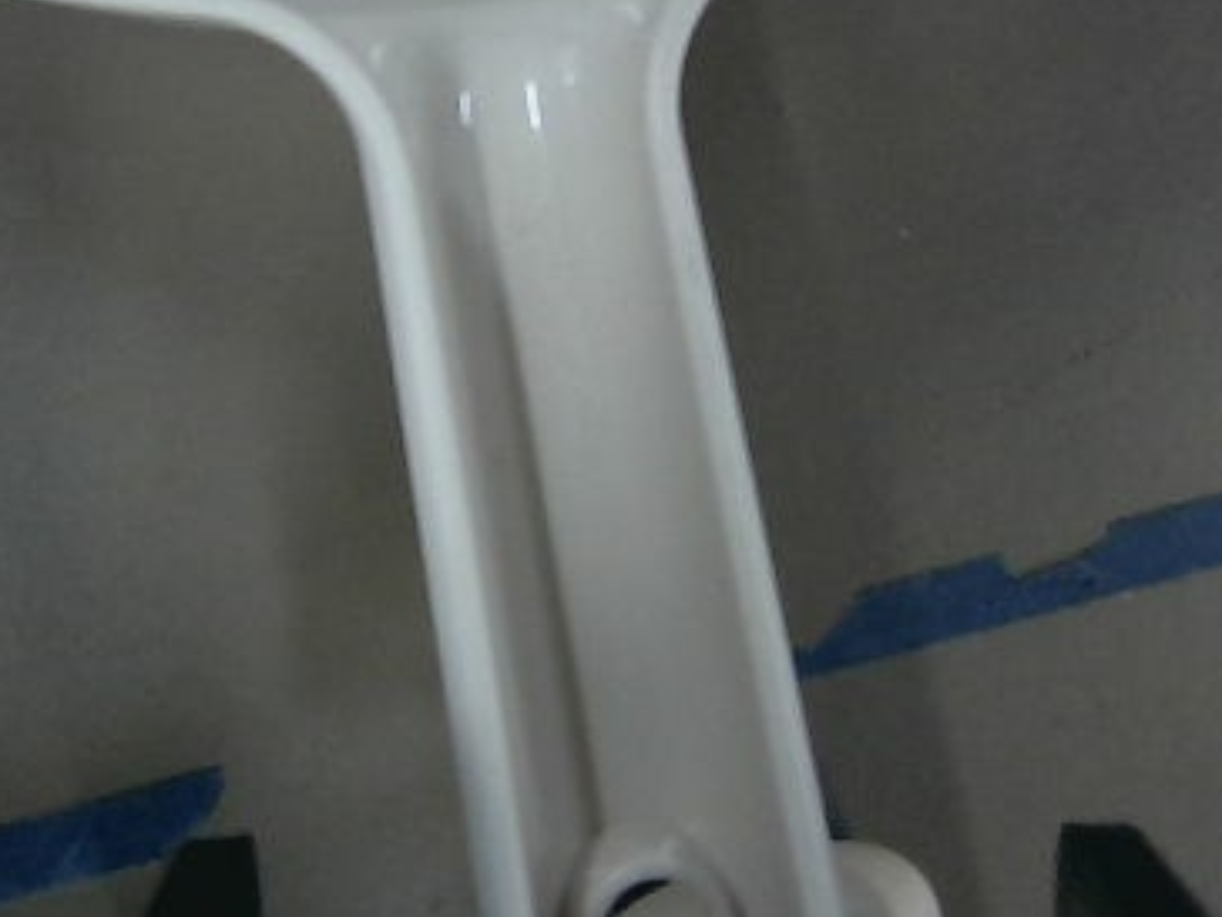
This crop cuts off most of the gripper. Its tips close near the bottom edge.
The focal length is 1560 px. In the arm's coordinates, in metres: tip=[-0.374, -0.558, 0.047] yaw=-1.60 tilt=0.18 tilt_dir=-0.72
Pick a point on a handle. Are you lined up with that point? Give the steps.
Handle: at (612, 649)
Spot straight below the gripper: (650, 897)
Gap right in the image ~ -0.007 m
Gap up in the image ~ 0.030 m
Image right, in the arm's axes = (cos(yaw), sin(yaw)) = (cos(-1.60), sin(-1.60)) = (-0.029, -1.000)
Image up, in the arm's axes = (-sin(yaw), cos(yaw)) = (1.000, -0.029)
Move = gap right * image right + gap up * image up = -0.007 * (-0.029, -1.000) + 0.030 * (1.000, -0.029) = (0.030, 0.006) m
New position = tip + move = (-0.374, -0.558) + (0.030, 0.006) = (-0.344, -0.552) m
Length of the move = sqrt(0.030**2 + 0.006**2) = 0.031 m
Lined up (within 0.02 m)? 0.031 >= 0.02, so no
